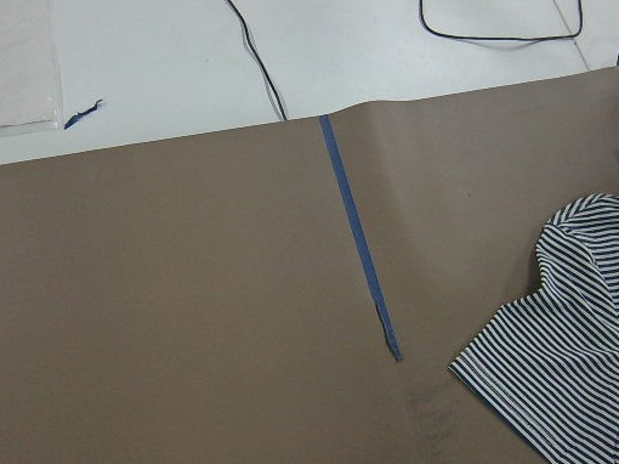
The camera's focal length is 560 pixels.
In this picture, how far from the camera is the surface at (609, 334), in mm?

517

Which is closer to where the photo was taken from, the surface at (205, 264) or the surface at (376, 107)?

surface at (205, 264)

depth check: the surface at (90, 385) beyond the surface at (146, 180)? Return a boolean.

False

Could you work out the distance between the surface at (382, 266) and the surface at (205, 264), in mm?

161

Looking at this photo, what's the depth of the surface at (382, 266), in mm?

520

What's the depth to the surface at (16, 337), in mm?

461

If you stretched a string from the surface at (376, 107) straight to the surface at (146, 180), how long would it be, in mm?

241

